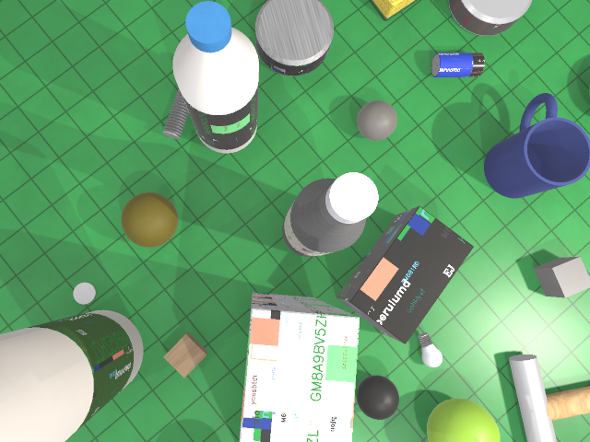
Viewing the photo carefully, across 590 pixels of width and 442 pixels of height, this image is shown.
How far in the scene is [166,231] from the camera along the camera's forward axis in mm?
460

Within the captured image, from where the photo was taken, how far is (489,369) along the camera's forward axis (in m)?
0.519

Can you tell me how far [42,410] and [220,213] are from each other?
0.286 metres

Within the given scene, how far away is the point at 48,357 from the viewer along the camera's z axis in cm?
28.7

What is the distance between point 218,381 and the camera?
0.492 meters

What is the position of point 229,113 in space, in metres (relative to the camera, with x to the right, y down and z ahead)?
(-0.056, -0.090, 0.393)

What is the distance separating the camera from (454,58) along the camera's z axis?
52.6 cm

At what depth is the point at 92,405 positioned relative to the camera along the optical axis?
1.110ft

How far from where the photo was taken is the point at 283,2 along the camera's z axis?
50.6 centimetres

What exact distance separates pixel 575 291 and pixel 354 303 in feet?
0.799

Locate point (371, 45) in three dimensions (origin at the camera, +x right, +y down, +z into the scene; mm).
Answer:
(88, -202, 547)

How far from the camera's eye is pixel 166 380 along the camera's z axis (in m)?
0.487

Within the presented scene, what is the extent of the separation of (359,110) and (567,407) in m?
0.380

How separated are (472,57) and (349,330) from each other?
1.247 ft

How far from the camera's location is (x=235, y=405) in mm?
491

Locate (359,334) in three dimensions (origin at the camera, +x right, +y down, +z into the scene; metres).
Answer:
(0.070, 0.123, 0.510)

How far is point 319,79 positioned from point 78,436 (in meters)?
0.463
